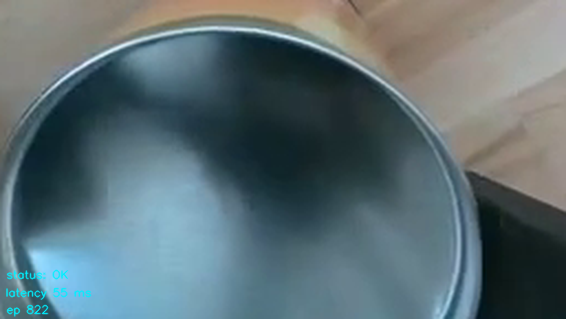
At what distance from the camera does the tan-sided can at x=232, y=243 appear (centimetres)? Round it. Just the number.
10
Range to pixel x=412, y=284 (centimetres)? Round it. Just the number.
10
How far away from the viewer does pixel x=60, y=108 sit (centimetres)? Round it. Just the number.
9
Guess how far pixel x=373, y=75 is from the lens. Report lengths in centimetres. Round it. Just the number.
9
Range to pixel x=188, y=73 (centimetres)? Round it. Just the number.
10
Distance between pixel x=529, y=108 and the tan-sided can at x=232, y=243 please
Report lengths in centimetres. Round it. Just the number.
12
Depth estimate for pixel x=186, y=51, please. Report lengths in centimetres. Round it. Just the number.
9
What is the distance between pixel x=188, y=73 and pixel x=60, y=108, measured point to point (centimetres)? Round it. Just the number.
2
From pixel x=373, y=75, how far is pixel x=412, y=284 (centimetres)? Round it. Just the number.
3
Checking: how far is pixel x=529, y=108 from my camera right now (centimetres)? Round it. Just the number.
20
